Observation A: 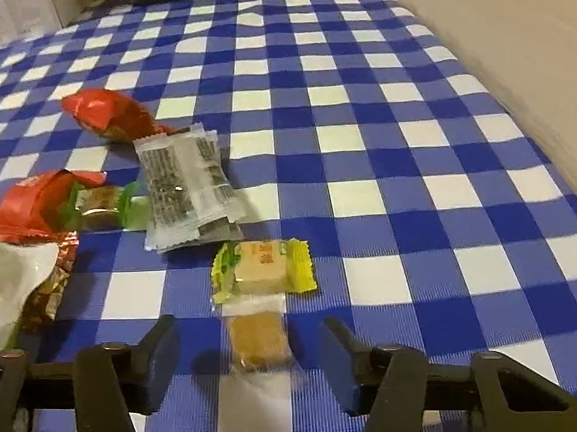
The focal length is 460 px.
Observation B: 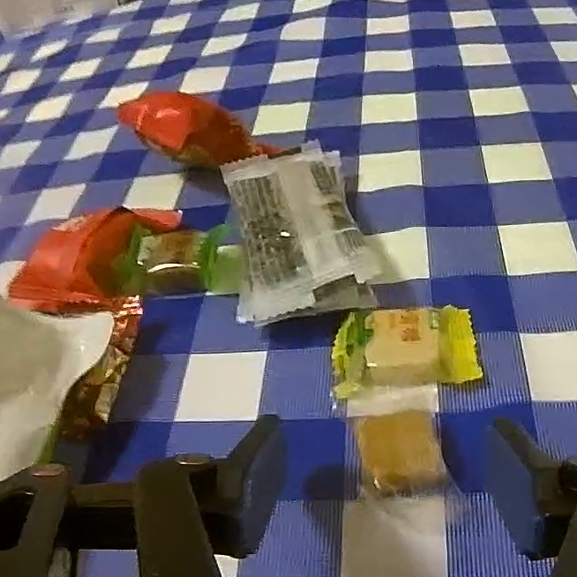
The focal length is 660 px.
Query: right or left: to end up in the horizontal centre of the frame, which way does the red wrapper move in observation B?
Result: right
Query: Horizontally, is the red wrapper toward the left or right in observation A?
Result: left
